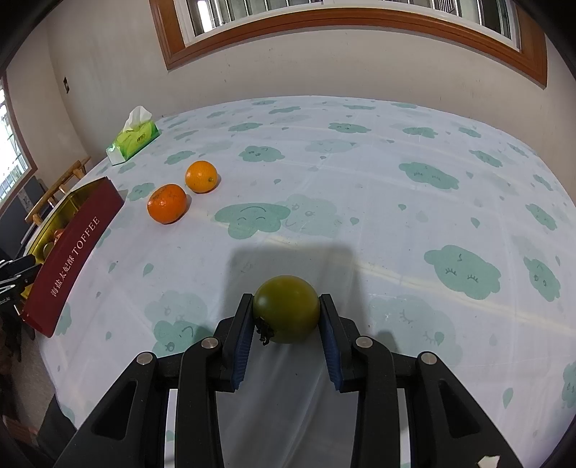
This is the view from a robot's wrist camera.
the green tissue pack seen at [133, 142] z distance from camera ... 405 mm
which farther the cloud-print tablecloth seen at [396, 215] or the spot at [124, 228] ... The spot at [124, 228]
depth margin the spot at [476, 209] over the spot at [184, 361] ... 93 mm
the spot at [327, 66] depth from viewpoint ... 529 mm
viewer distance to the spot at [143, 273] ... 166 mm
the spot at [433, 211] camera range ... 162 mm
